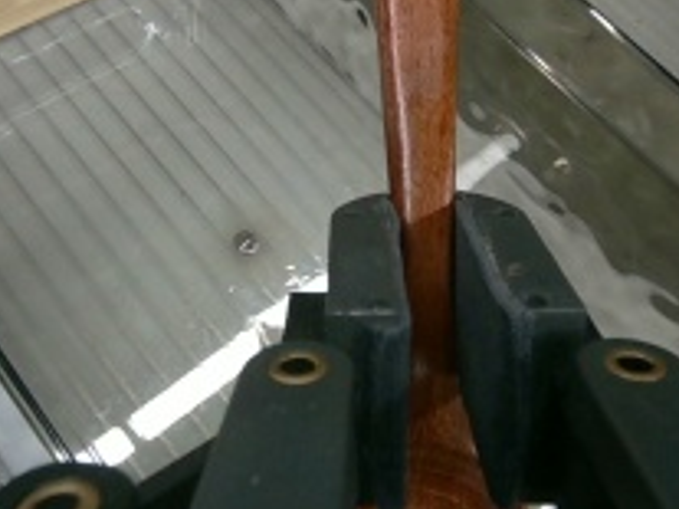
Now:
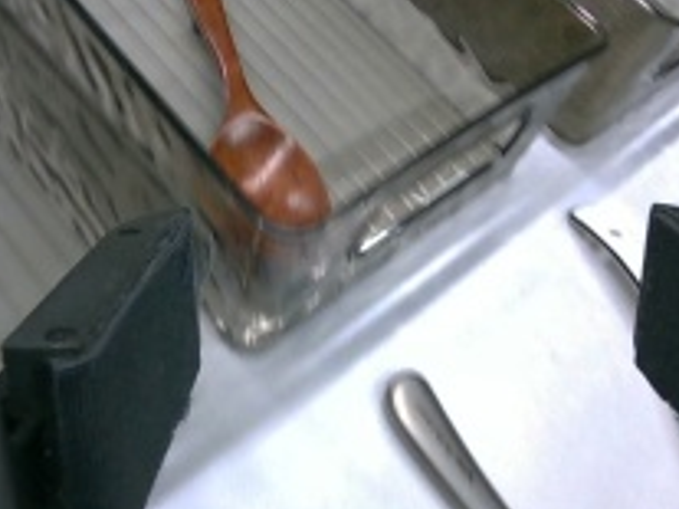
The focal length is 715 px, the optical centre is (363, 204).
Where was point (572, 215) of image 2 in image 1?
out of view
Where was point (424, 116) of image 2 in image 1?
hidden
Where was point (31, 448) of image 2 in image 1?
on the gripper
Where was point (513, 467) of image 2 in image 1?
out of view
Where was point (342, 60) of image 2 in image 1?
hidden
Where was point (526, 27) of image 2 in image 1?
out of view
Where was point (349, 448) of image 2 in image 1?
out of view
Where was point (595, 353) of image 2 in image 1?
out of view
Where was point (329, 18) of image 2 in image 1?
hidden
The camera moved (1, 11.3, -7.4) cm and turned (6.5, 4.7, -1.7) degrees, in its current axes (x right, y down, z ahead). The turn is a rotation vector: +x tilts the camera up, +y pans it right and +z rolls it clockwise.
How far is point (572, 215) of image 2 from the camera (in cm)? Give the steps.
Same point in image 1: out of view, so can't triangulate
Estimated depth ≈ 30.2 cm
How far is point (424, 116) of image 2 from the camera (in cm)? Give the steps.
Same point in image 1: hidden, so can't triangulate
Estimated depth ≈ 31.2 cm
